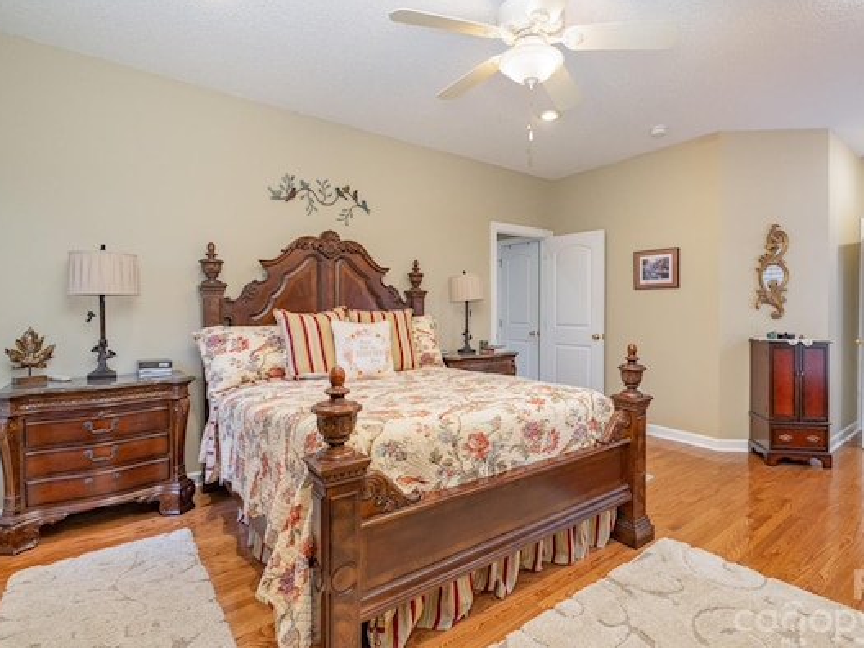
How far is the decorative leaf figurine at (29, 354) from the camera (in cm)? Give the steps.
Endpoints: (12, 368), (45, 339)
Real span ≈ 23.6 cm
Apparent span = √((45 − 12)² + (368 − 339)²) = 44 px
Focal length ≈ 470 px
Distance from the camera = focal length × real span / apparent span = 470 × 23.6 / 44 = 252.1 cm
